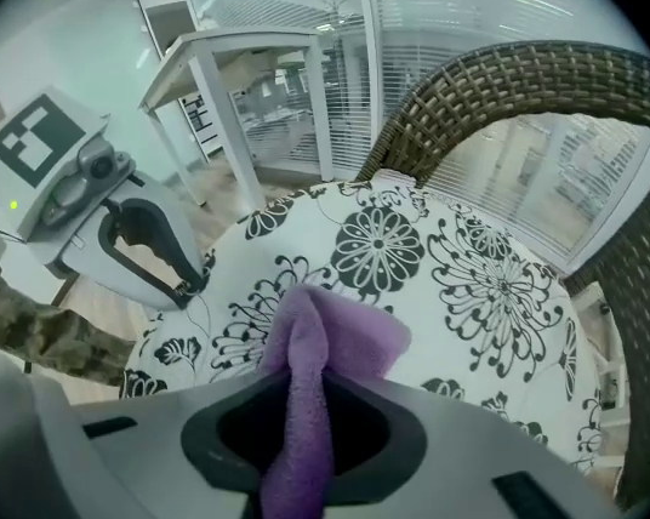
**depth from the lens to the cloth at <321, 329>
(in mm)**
The camera is 112 millimeters from the cloth at <321, 329>.

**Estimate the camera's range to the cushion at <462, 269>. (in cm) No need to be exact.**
Roughly 15 centimeters from the viewpoint.

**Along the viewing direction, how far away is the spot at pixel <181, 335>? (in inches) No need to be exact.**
Looks like 4 inches.

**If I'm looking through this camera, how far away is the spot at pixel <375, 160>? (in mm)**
201 millimeters or so.

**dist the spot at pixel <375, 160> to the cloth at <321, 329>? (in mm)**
Close to 193 millimeters.

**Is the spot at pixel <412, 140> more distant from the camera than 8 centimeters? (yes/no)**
Yes

